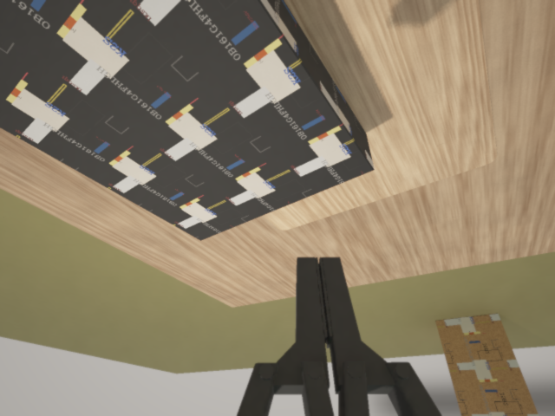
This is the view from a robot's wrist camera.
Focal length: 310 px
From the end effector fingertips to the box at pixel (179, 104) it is 11.2 cm.
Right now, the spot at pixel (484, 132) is 17.9 cm from the gripper tips.
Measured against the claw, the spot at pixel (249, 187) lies left.
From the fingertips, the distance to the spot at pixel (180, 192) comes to 13.4 cm.
